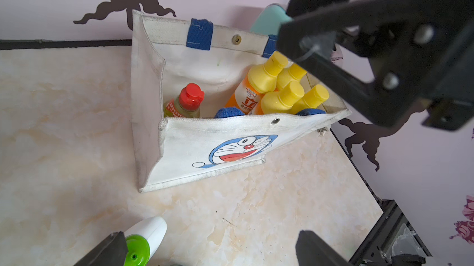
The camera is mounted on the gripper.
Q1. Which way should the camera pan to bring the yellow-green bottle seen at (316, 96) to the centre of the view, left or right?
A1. right

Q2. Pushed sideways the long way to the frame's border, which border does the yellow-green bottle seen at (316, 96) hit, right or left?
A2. left

